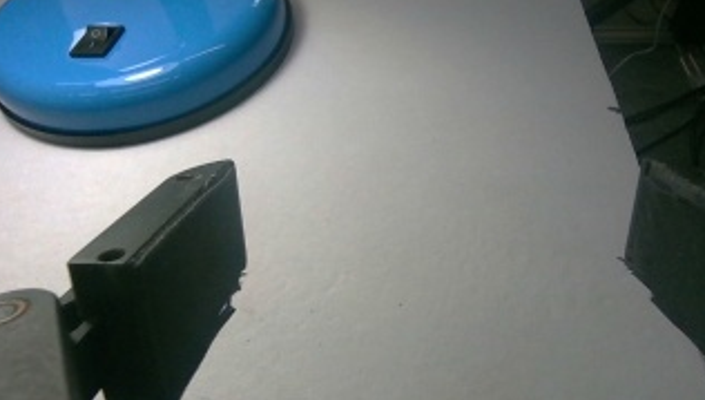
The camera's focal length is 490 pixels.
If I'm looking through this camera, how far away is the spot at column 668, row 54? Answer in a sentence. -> From the viewpoint of this photo, the spot at column 668, row 54 is 120.4 cm away.
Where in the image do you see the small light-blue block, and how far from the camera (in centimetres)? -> No small light-blue block in view, so I can't say.
